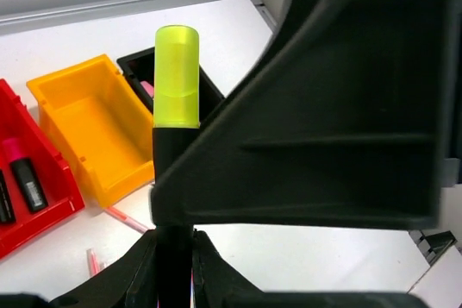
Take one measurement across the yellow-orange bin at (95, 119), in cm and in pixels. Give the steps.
Physical span: about 18.4 cm
Opposite edges: (63, 70), (139, 186)
Apparent span = sqrt((139 - 63)^2 + (186 - 70)^2) = 139 px
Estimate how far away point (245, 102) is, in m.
0.099
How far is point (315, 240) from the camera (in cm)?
59.1
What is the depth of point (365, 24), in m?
0.088
